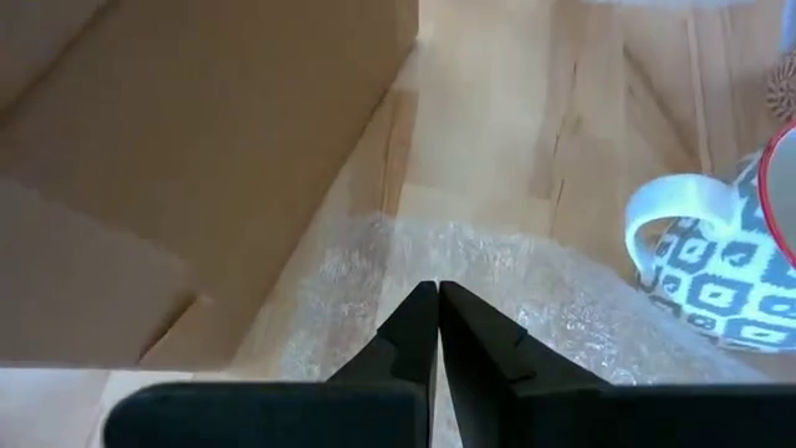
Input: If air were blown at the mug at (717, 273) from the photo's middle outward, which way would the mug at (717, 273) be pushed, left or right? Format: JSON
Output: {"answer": "right"}
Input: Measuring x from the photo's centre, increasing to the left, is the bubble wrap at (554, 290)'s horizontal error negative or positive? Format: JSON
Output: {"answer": "negative"}
